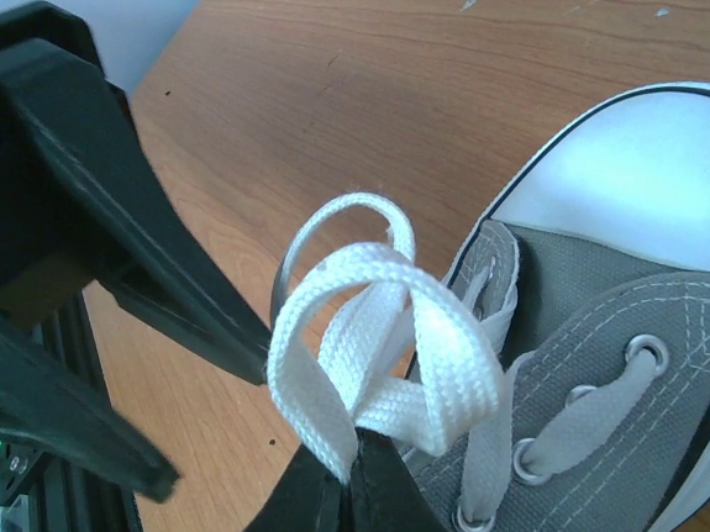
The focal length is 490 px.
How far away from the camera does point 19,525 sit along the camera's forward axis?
31.3cm

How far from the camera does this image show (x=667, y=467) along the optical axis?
4.02 inches

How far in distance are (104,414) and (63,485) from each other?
0.950ft

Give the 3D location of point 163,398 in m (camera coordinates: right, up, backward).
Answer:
(-0.110, -0.076, -0.274)

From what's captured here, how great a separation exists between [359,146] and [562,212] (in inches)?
6.07

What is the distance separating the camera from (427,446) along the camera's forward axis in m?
0.093

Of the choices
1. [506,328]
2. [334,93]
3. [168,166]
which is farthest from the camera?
[168,166]

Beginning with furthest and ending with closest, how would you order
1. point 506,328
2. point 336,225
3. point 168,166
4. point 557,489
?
point 168,166 → point 336,225 → point 506,328 → point 557,489

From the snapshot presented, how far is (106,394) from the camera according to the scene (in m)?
0.320

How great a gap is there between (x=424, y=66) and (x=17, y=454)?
383 millimetres

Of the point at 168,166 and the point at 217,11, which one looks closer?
the point at 168,166

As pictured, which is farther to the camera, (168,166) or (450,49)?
(168,166)

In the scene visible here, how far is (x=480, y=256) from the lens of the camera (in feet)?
0.481

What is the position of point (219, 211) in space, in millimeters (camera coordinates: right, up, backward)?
(-92, 37, -326)

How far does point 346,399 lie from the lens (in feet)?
0.302

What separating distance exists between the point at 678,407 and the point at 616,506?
2.4 centimetres

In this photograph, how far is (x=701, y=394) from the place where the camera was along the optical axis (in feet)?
0.339

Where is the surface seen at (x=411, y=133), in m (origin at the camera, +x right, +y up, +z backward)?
(0.028, 0.066, -0.244)

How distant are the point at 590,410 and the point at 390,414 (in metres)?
0.041

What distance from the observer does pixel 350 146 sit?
271 mm

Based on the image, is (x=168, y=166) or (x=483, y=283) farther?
(x=168, y=166)

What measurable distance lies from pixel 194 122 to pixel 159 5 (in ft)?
0.887

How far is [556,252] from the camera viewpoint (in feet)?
0.408
